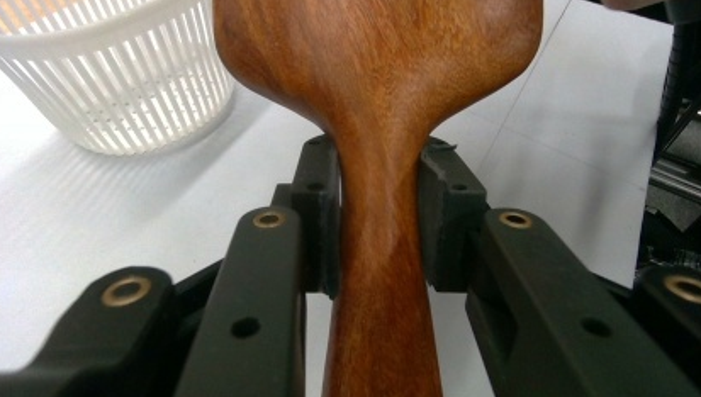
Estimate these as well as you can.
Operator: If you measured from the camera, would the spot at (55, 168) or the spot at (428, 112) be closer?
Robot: The spot at (428, 112), it seems.
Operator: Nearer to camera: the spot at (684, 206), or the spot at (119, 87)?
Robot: I'd say the spot at (119, 87).
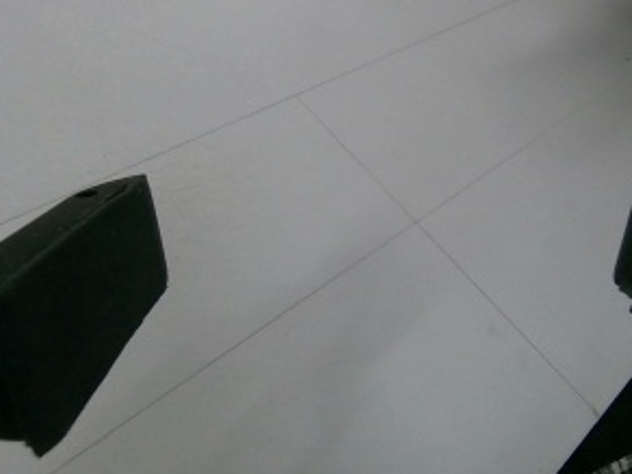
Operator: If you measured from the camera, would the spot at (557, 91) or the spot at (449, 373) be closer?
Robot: The spot at (449, 373), it seems.
